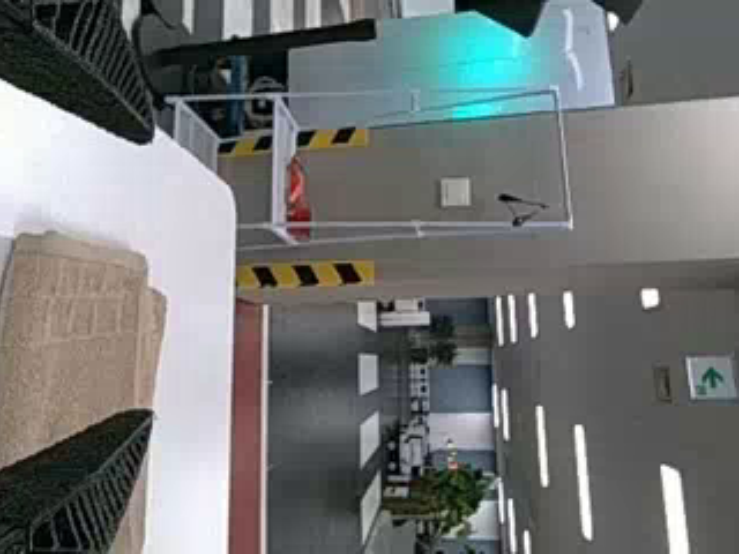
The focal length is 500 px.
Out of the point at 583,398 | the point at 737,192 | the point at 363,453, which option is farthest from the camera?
the point at 363,453

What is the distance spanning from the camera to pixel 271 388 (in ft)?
10.824

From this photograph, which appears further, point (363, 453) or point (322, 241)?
point (363, 453)

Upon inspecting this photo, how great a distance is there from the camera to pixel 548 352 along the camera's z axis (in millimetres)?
7688

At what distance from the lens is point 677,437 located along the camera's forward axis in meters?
3.581

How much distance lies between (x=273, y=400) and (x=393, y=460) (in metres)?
6.804

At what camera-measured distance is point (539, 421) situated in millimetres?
8245

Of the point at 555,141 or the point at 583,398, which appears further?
the point at 583,398

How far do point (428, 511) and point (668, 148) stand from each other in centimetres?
772.6

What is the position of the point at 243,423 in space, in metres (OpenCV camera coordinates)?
(-0.701, 0.815, 2.759)

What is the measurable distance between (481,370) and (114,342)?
12.081 meters

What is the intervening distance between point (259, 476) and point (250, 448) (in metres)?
0.237

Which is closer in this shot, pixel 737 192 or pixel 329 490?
pixel 737 192

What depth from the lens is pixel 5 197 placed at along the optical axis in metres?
0.308

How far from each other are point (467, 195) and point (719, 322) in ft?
6.330

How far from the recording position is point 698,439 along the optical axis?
3.287 m

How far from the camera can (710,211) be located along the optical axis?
2015 millimetres

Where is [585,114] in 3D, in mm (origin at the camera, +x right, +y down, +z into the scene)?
(928, -702, 2167)

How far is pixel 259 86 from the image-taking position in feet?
7.967

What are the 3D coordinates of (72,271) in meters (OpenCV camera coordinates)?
(-0.203, -0.004, 0.334)

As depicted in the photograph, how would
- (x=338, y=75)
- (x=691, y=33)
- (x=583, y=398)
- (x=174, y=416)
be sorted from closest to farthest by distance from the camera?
(x=174, y=416) → (x=338, y=75) → (x=691, y=33) → (x=583, y=398)

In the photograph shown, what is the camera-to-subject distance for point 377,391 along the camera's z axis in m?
8.492

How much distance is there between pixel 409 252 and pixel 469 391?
1030.9 centimetres
